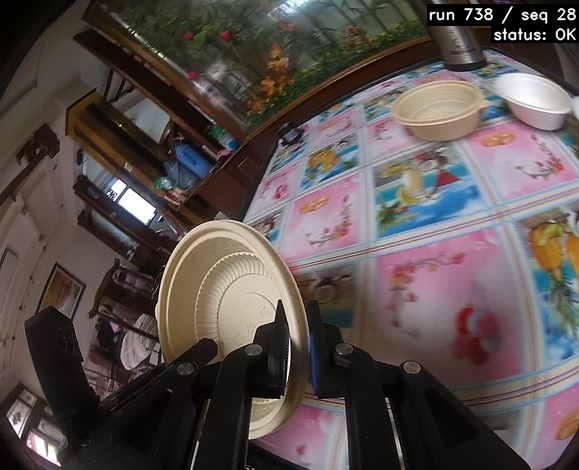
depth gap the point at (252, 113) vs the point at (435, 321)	115 centimetres
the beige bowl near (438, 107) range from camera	25 centimetres
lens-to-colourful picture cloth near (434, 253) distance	17 centimetres
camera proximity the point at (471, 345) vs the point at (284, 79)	The point at (471, 345)
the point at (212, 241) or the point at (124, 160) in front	The point at (212, 241)
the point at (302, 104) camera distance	113 centimetres
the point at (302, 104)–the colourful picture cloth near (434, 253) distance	130 centimetres
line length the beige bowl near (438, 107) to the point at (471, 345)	34 centimetres
